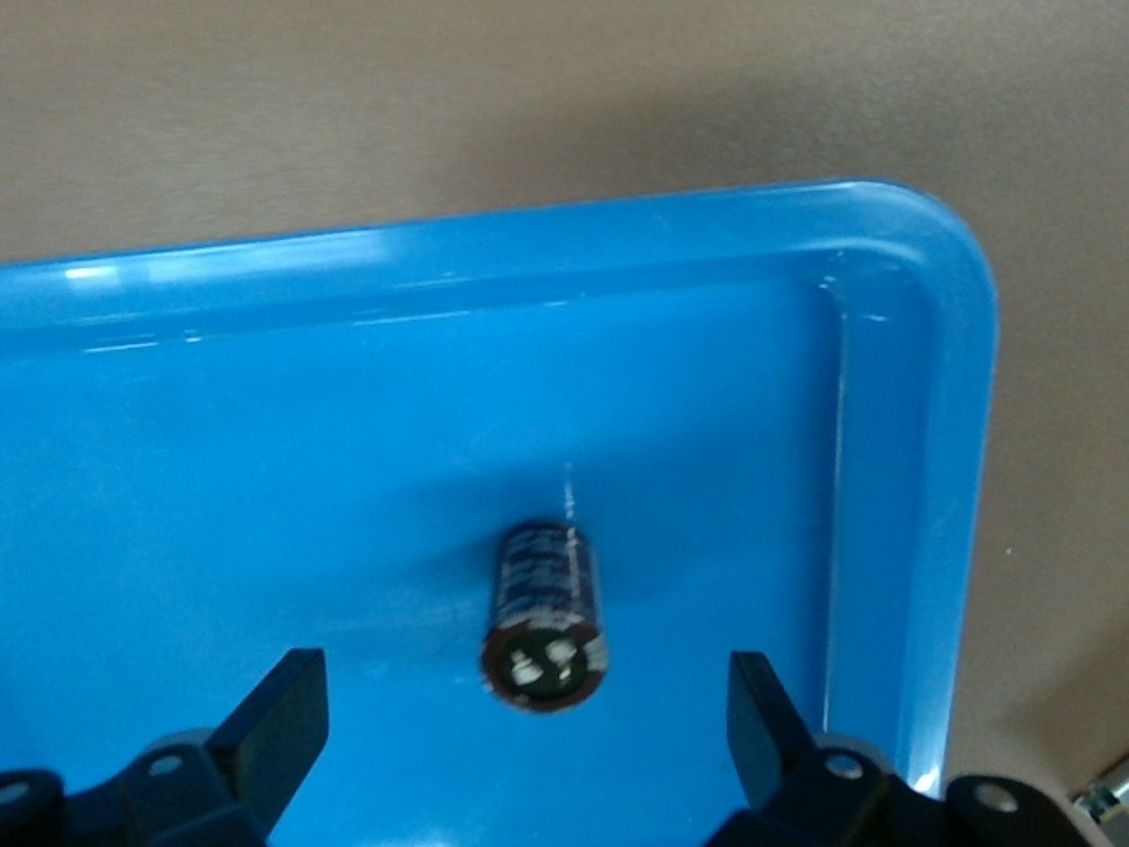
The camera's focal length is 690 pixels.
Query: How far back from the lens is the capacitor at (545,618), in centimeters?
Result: 16 centimeters
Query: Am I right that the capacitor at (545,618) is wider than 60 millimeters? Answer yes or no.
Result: no
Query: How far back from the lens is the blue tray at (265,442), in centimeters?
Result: 19 centimeters
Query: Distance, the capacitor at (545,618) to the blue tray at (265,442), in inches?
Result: 4 inches
